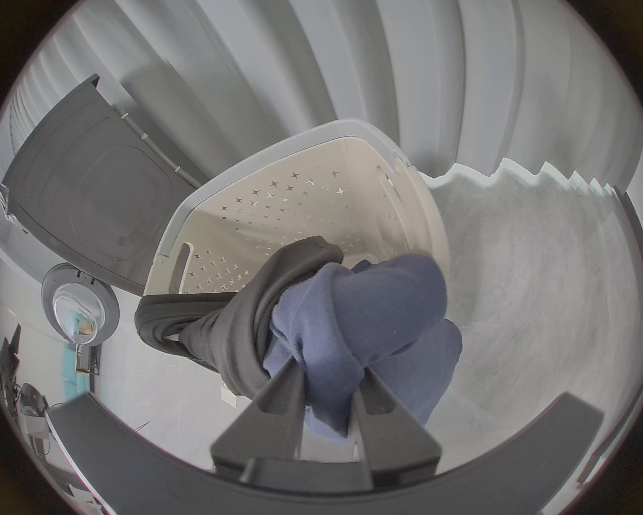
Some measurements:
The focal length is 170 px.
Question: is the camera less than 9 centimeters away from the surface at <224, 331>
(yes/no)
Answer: no

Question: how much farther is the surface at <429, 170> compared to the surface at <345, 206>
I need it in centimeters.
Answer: 17.5 centimeters

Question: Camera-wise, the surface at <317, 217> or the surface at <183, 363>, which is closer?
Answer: the surface at <317, 217>

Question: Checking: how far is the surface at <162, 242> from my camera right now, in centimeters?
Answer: 24.8 centimeters

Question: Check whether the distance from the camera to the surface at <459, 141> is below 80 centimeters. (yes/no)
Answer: yes

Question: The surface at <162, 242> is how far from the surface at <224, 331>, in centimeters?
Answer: 26.3 centimeters

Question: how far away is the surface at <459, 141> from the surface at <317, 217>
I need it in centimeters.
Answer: 55.3 centimeters

